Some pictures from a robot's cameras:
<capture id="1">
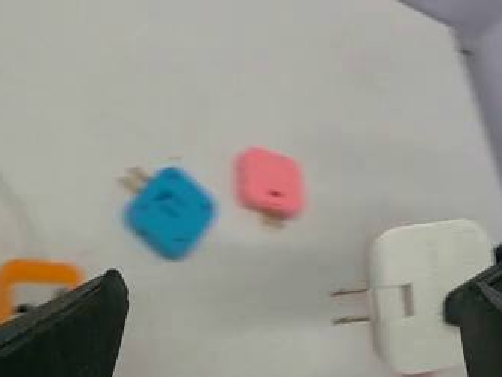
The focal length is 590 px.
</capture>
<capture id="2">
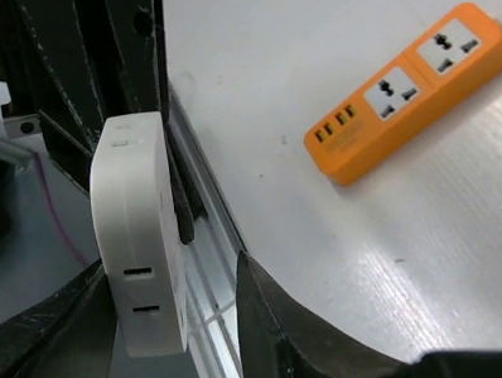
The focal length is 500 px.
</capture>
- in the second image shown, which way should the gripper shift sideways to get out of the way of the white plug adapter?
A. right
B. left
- A
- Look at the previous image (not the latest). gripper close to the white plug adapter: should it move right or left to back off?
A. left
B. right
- A
